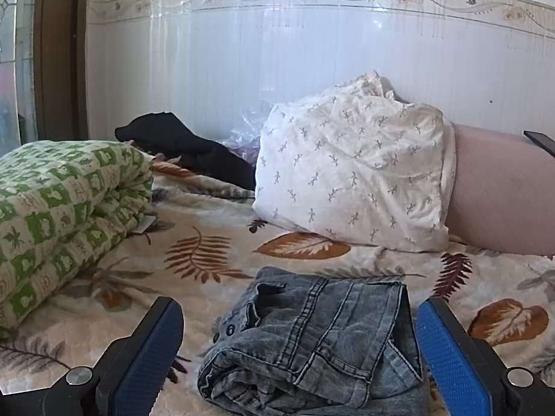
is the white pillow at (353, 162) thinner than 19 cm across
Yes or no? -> no
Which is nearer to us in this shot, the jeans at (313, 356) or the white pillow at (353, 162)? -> the jeans
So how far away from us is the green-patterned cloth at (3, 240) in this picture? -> about 0.317 m
